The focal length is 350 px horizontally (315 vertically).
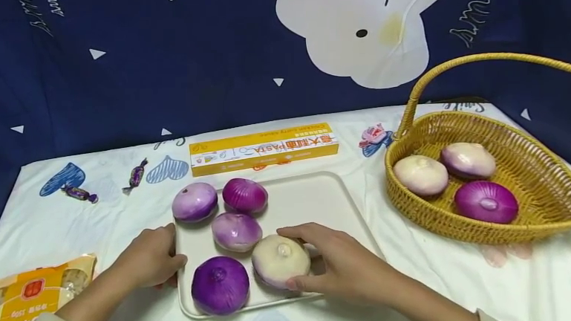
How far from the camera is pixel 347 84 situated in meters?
0.710

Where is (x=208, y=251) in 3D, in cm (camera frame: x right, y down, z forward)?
(-12.2, 15.9, 56.2)

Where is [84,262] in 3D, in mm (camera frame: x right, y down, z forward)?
(-302, 172, 507)

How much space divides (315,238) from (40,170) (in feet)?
1.846

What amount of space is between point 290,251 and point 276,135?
0.272m

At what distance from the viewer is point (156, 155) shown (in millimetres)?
682

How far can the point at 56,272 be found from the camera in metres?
0.490

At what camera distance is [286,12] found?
21.05 inches

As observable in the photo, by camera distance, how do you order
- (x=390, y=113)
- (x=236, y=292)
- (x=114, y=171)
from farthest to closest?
1. (x=390, y=113)
2. (x=114, y=171)
3. (x=236, y=292)

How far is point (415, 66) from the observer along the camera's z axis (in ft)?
2.288

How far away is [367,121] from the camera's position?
2.542 feet

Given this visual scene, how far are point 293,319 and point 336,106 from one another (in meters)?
0.455

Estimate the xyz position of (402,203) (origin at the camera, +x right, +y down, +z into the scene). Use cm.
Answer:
(17.5, 7.0, 59.5)

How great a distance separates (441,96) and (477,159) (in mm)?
231

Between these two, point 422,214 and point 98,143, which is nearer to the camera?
point 422,214

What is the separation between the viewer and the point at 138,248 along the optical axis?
1.480 feet

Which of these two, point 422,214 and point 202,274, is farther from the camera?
point 422,214

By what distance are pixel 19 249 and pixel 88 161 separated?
0.703ft

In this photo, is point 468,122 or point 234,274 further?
point 468,122

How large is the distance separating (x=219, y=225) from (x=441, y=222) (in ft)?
1.049

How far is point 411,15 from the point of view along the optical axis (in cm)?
62.5

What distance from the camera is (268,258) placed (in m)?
0.488

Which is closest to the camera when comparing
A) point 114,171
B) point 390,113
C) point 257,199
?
point 257,199
